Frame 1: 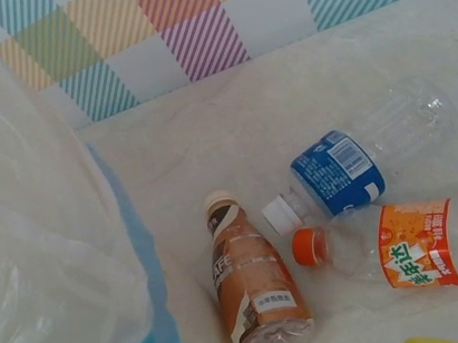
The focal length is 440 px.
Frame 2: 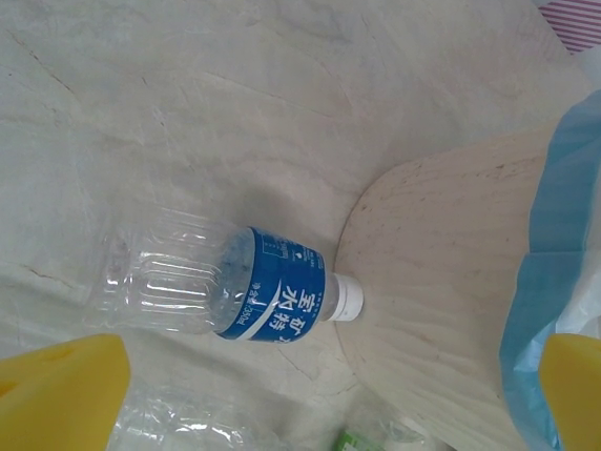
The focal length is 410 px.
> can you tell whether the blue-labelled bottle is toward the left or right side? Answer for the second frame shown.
left
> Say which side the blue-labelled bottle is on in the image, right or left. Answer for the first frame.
right
